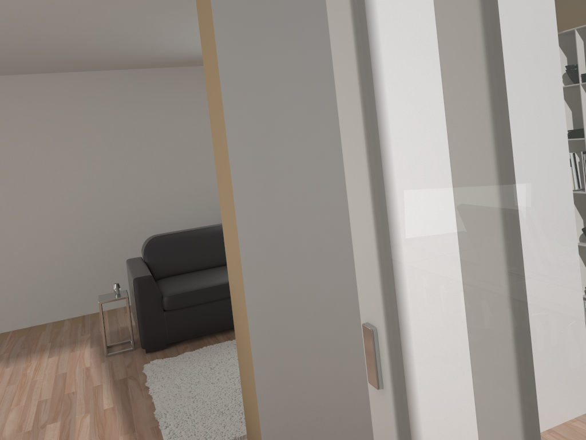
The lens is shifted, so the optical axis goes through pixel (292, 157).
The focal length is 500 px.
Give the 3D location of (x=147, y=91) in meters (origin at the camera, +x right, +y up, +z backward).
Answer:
(-1.65, 0.75, -5.74)

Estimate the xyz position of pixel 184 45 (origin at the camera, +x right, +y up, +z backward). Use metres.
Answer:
(-1.02, 1.06, -4.75)

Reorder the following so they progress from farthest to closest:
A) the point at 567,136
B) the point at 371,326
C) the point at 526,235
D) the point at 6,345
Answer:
the point at 6,345
the point at 371,326
the point at 526,235
the point at 567,136

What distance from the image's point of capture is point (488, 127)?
853mm

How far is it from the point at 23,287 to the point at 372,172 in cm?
520

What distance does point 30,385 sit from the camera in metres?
3.81

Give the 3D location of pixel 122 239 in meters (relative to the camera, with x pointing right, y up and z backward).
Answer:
(-1.90, -0.91, -5.61)

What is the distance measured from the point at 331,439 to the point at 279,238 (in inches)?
35.1

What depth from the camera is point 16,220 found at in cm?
523

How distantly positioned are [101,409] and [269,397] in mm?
1875

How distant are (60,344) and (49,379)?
2.63 ft

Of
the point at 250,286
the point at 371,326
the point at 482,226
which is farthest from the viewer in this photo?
the point at 250,286

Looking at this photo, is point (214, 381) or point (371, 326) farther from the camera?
point (214, 381)

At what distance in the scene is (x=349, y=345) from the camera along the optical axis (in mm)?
2166

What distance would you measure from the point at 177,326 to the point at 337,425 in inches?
94.7

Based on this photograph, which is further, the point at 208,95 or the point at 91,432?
the point at 91,432

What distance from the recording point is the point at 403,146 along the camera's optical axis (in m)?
1.09

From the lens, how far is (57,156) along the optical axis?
538 cm

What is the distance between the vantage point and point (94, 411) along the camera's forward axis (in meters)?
3.31

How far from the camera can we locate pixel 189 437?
2.82 m

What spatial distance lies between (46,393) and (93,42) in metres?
2.74

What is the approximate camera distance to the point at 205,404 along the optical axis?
10.4ft

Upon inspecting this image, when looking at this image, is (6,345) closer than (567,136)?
No
